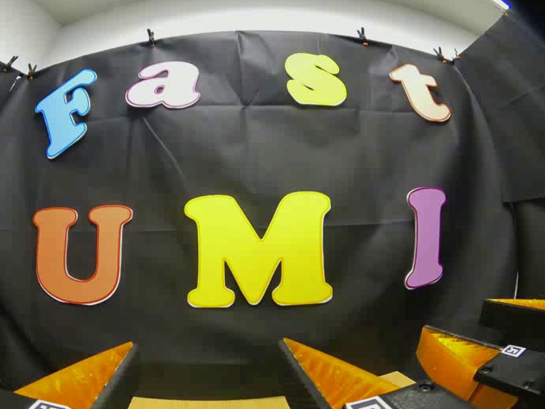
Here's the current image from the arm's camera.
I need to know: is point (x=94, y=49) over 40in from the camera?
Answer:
no
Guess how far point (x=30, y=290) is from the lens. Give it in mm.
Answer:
362
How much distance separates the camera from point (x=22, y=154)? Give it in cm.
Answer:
40.7
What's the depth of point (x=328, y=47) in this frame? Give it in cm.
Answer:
67.9
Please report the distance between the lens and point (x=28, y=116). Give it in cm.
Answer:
42.1
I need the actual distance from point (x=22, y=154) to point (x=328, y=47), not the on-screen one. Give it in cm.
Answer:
98.1
